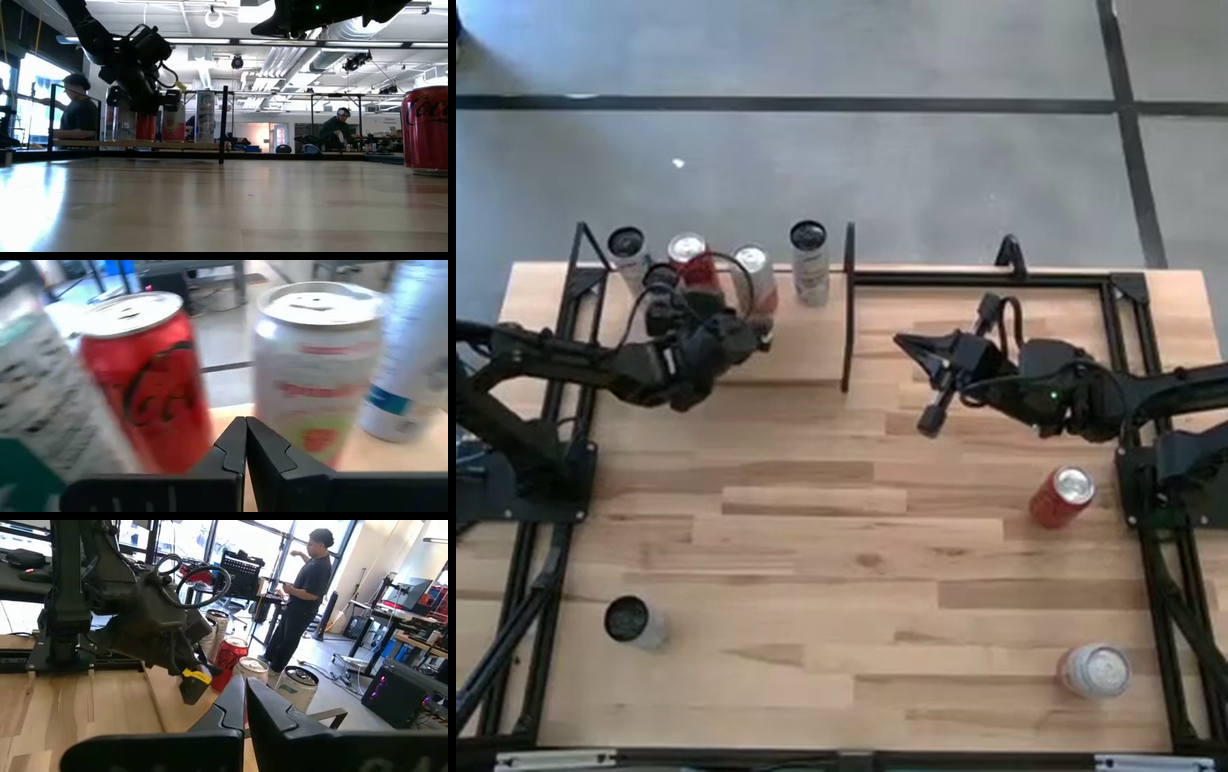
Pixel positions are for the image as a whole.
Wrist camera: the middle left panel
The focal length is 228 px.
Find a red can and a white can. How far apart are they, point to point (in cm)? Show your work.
Red can: at (144, 379), depth ≈ 11.1 cm
White can: at (315, 371), depth ≈ 9.5 cm
Gap in the image plane ≈ 7.8 cm
Depth gap = 11.1 − 9.5 = 1.6 cm
Total distance = √(gap in the image plane² + depth gap²) = √(7.8² + 1.6²) = 8.0 cm
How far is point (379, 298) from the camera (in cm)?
10.3
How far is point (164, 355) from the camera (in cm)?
11.2
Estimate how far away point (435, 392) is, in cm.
14.3
